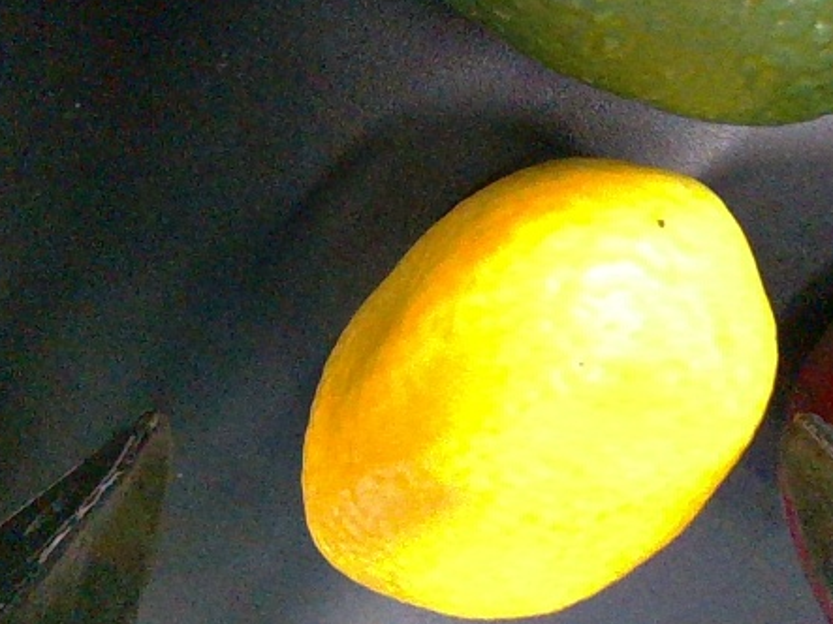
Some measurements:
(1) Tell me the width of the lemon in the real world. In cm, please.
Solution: 7.6
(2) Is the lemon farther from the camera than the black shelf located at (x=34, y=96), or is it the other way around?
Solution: black shelf
